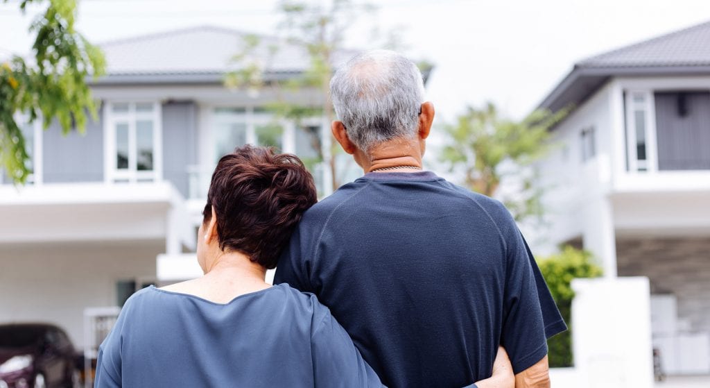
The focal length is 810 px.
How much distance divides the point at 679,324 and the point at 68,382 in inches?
473

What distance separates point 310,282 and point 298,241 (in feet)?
0.36

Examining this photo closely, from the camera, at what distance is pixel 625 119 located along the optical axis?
15102mm

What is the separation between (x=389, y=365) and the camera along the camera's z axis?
1.97 metres

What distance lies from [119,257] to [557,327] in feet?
56.1

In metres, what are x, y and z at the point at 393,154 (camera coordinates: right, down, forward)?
(0.10, -0.10, 2.11)

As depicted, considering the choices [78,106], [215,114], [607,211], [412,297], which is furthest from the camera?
[215,114]

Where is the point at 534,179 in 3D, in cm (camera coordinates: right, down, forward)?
(379, -31, 1709)

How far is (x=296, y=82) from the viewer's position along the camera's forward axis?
14617 millimetres

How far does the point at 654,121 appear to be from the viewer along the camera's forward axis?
1514cm

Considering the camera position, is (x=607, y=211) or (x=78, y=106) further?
(x=607, y=211)

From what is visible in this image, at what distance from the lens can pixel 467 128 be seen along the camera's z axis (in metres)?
16.1

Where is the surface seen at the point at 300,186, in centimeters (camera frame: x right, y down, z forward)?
(-14, -2, 207)

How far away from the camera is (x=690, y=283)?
16984 millimetres

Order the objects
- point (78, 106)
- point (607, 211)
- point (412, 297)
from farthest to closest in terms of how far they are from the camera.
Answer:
point (607, 211) > point (78, 106) > point (412, 297)

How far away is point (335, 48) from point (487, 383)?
506 inches

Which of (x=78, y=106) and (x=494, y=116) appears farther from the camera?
(x=494, y=116)

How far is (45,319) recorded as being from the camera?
18.0 meters

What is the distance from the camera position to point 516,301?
2.08 m

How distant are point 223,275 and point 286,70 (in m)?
13.8

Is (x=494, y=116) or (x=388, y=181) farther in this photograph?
(x=494, y=116)

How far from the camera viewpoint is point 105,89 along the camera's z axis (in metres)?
15.6

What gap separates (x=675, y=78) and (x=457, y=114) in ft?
13.6
